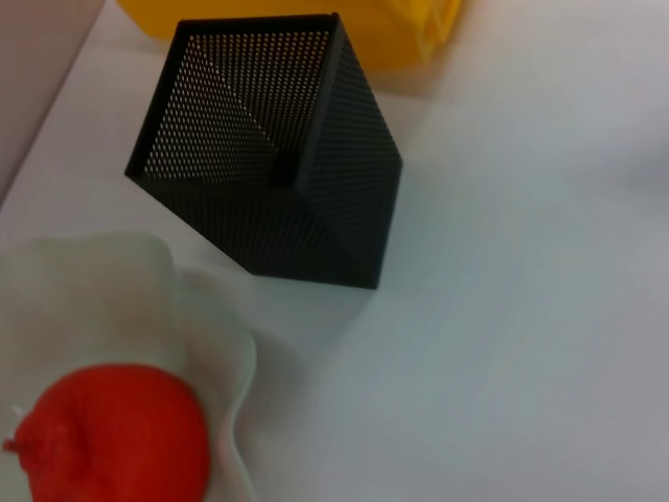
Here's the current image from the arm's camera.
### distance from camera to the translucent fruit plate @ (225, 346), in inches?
11.0in

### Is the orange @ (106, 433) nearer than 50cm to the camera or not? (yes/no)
yes

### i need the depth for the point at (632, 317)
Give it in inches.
10.4in

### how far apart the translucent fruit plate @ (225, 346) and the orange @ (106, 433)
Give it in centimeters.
5.9cm

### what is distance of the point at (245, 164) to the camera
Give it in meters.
0.313m

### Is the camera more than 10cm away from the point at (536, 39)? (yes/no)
yes

